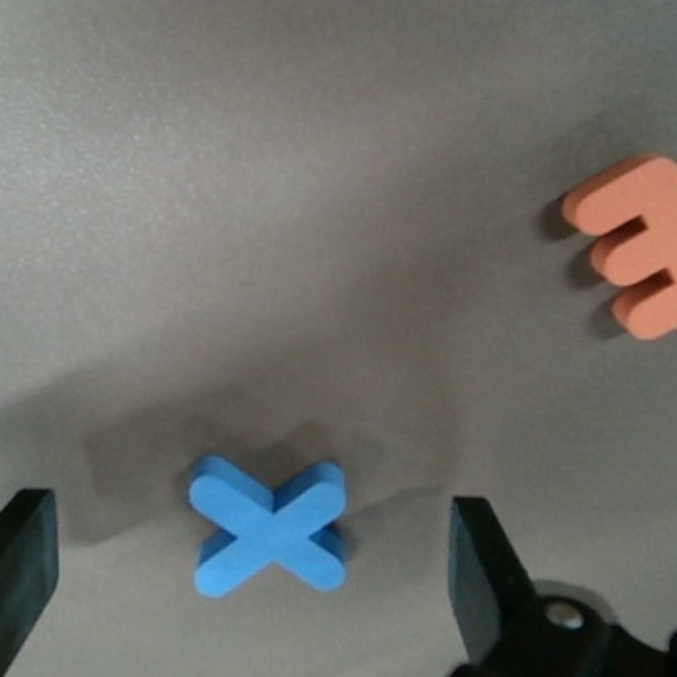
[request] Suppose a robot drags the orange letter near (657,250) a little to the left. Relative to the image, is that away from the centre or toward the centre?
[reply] toward the centre
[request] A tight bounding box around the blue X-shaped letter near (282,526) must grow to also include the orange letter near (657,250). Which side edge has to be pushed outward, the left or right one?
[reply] right
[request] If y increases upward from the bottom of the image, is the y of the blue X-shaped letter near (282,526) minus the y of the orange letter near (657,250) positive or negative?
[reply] negative
